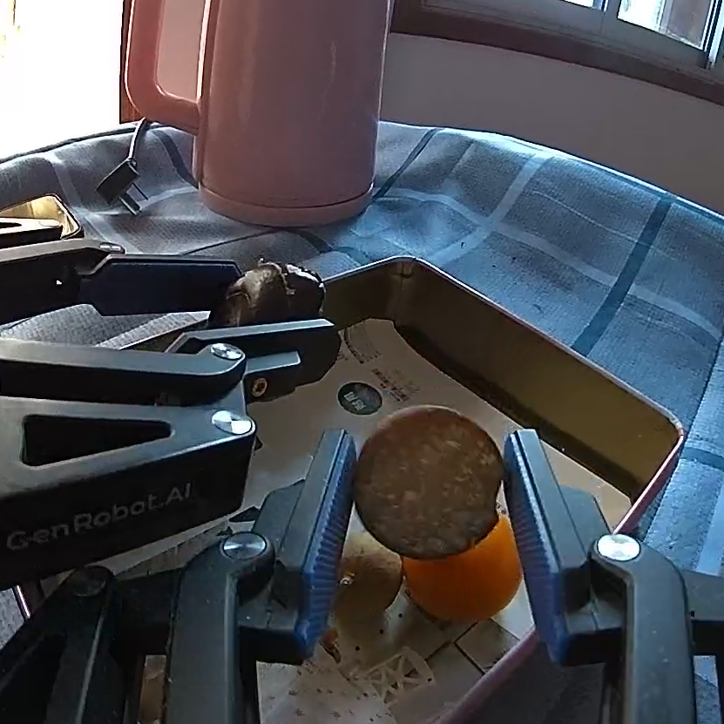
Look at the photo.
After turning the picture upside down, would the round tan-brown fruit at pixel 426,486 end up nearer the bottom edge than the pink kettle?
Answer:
no
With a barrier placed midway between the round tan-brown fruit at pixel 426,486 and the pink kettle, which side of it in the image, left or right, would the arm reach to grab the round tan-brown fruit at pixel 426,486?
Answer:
right
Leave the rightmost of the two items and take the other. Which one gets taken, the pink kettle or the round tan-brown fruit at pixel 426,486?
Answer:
the pink kettle
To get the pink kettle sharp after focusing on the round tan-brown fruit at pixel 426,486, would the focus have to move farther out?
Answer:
yes
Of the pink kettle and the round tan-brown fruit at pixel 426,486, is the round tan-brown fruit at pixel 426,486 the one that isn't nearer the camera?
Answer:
no
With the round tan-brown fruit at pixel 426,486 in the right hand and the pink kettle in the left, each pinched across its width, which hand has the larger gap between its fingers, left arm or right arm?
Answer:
left arm
